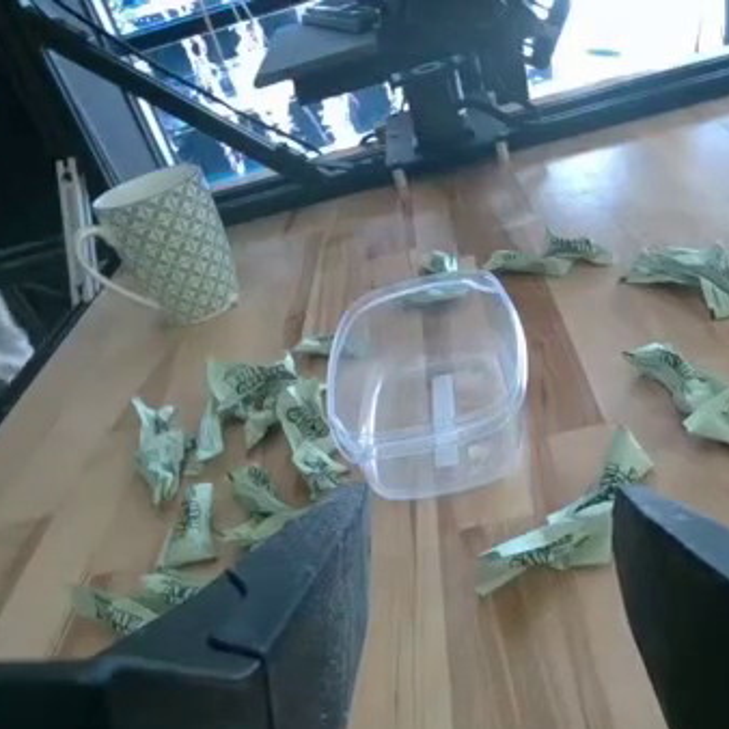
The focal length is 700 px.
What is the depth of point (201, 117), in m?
0.683
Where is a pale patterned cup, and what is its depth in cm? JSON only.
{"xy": [160, 227], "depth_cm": 49.7}
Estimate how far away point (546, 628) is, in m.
0.260
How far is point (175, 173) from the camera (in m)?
0.546
